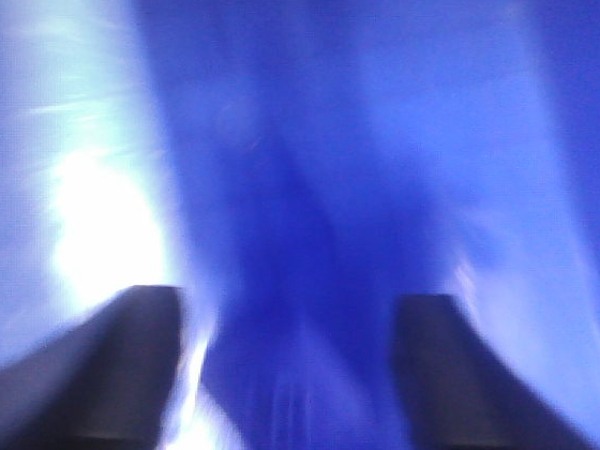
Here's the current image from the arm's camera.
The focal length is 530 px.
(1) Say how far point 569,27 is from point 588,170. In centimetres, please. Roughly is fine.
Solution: 7cm
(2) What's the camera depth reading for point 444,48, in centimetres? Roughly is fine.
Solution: 27cm
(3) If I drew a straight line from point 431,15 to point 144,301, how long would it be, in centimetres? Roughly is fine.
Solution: 23cm
